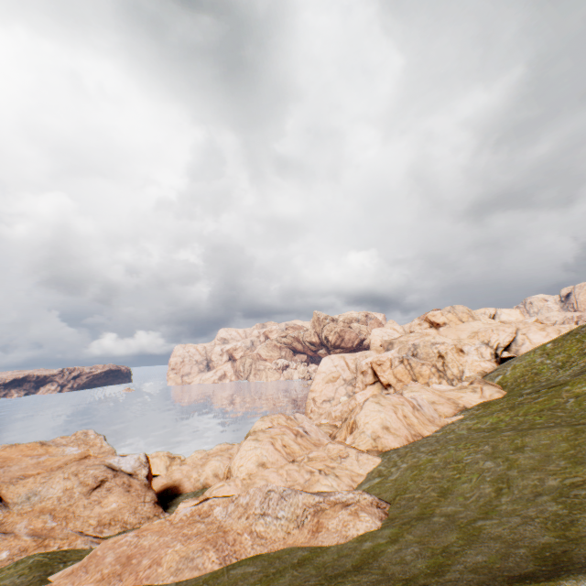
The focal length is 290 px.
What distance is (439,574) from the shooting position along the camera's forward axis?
8812 millimetres

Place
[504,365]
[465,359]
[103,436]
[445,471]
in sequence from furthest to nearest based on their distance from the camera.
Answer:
[465,359], [504,365], [103,436], [445,471]

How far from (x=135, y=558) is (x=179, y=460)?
4424 cm

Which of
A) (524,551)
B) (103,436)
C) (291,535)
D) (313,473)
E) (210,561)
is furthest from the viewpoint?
(103,436)

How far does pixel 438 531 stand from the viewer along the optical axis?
1277 centimetres

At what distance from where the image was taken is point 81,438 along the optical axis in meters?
59.3

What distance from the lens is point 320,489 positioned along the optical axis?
23.0 metres

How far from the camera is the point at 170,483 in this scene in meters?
39.0

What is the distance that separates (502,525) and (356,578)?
21.0ft

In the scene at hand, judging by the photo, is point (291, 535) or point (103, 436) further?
point (103, 436)

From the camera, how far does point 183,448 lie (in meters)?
71.5

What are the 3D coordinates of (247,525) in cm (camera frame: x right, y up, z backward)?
(-255, -1308, -1652)

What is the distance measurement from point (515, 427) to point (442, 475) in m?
12.3

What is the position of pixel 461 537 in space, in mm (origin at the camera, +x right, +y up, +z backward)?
(6639, -9679, -11578)

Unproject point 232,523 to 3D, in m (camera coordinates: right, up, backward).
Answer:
(-3.54, -13.37, -17.02)

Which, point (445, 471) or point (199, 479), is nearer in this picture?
point (445, 471)

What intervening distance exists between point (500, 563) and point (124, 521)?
29869mm

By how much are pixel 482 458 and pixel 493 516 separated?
8879 millimetres

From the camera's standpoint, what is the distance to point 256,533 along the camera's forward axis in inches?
636

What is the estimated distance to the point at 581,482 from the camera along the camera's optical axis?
13.5 meters

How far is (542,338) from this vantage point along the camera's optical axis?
68.9 m

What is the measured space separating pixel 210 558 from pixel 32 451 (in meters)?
39.6
